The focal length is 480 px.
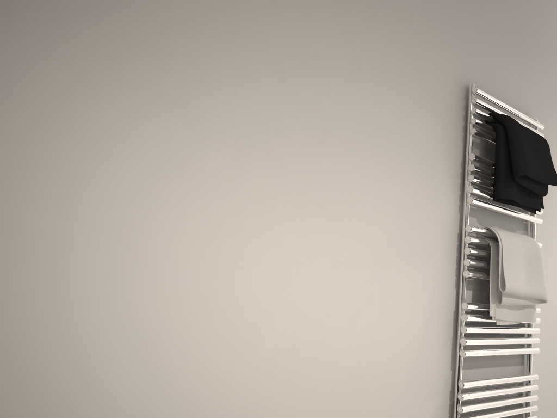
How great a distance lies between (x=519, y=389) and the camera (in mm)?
1607

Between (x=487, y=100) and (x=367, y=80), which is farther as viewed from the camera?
(x=487, y=100)

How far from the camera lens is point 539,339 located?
5.62 feet

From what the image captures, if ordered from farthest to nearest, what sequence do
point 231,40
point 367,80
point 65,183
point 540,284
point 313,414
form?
point 540,284, point 367,80, point 313,414, point 231,40, point 65,183

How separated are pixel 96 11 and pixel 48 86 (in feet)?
0.55

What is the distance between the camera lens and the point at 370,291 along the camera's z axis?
126cm

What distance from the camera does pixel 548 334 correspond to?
1849 millimetres

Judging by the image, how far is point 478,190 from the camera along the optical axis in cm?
152

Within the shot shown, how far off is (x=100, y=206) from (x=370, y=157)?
2.37 feet

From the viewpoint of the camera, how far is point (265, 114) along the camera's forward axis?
3.55ft

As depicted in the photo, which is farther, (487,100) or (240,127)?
(487,100)

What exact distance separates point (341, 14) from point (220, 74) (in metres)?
0.43

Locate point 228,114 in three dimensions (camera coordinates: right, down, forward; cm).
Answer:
(-11, -17, 102)

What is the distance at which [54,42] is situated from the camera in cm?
82

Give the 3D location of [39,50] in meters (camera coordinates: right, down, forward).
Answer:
(-0.40, -0.24, 0.80)

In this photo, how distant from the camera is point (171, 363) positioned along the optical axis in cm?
91

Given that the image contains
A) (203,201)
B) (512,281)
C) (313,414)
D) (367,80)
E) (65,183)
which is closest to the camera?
(65,183)

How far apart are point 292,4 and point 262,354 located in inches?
31.8

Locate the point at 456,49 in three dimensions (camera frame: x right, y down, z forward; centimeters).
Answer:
(58, -47, 157)

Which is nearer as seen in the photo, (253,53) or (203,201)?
(203,201)

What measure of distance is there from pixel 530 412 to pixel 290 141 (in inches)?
53.1

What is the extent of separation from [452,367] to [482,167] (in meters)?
0.66

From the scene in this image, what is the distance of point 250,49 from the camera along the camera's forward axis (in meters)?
1.07
